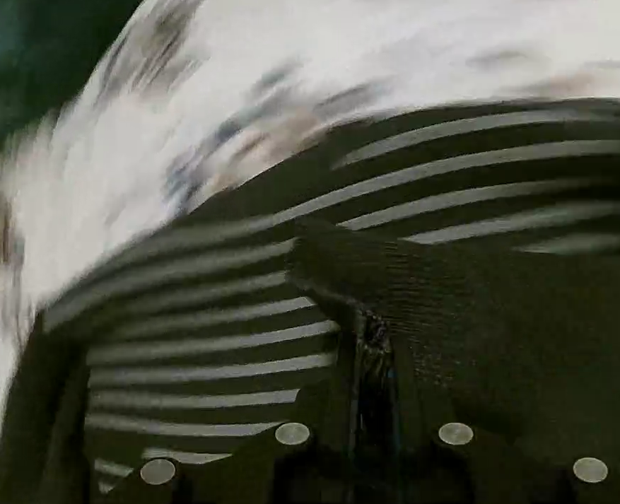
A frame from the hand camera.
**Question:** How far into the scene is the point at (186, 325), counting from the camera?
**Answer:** The depth is 19.3 cm.

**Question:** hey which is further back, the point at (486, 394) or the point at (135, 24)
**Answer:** Farther: the point at (135, 24)

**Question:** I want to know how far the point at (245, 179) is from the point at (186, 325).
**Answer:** They're about 8.0 cm apart.

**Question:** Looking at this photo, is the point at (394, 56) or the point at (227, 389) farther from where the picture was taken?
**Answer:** Farther: the point at (394, 56)

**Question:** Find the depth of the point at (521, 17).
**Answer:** Depth: 17.3 cm.

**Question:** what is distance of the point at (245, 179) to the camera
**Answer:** About 22.2 cm from the camera.

